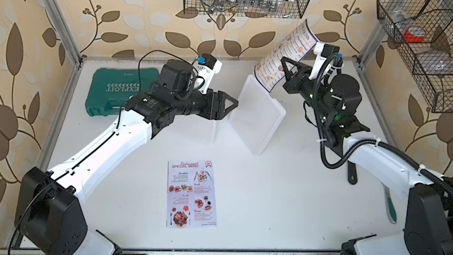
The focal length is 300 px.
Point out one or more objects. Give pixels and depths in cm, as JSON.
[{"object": "pink special menu sheet", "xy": [190, 194], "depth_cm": 88.1}, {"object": "red object in basket", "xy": [412, 34], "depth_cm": 82.0}]
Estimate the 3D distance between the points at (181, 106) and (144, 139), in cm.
12.7
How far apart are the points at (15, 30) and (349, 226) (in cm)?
109.8
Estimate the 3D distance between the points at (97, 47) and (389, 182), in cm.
107.7
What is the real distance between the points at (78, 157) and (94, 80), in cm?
66.7
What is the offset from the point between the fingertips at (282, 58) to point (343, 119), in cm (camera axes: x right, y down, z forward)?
10.0, 15.2, -12.9
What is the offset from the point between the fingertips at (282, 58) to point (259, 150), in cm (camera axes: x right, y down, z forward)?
-3.6, 27.5, 13.5
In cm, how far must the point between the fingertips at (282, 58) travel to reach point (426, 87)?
32.1
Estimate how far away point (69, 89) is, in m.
1.20
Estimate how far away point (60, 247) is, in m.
0.43
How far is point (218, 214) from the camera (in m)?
0.85
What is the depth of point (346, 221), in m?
0.83
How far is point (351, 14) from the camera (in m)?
1.09
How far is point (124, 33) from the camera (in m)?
1.18
